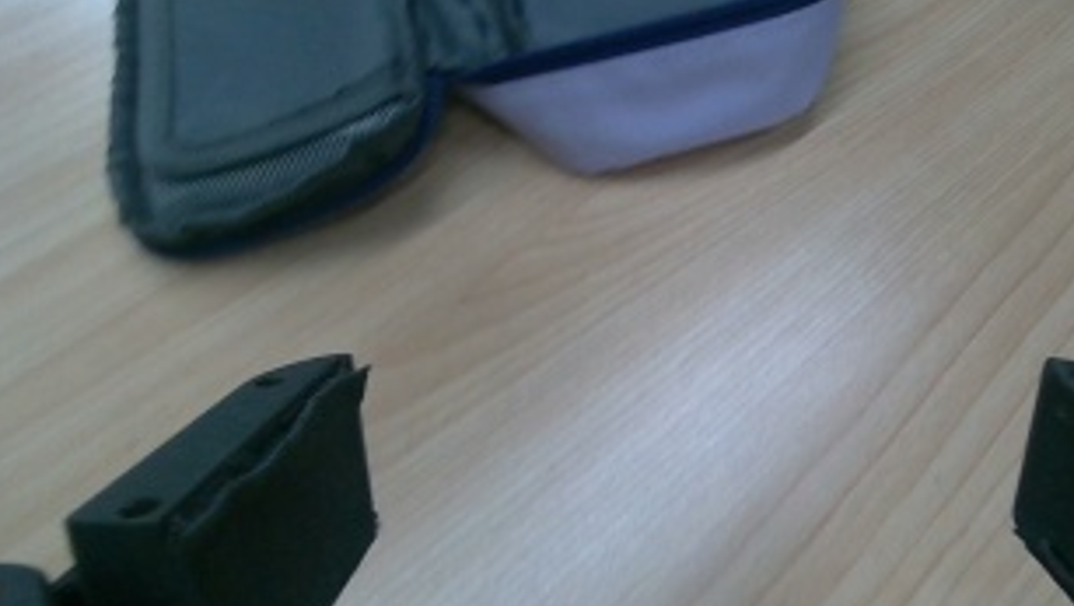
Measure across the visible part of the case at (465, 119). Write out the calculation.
True size ≈ 20.4 cm
Opposite edges: (113, 119), (788, 119)
Apparent size = 788 − 113 = 675 px
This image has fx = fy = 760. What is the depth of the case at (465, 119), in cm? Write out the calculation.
Distance = focal length × true size ÷ apparent size = 760 × 20.4 ÷ 675 = 23.0 cm
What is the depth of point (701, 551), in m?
0.182
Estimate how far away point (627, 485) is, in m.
0.189
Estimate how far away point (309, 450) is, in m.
0.081
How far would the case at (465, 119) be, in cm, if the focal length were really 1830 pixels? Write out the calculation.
Distance = focal length × true size ÷ apparent size = 1830 × 20.4 ÷ 675 = 55.3 cm
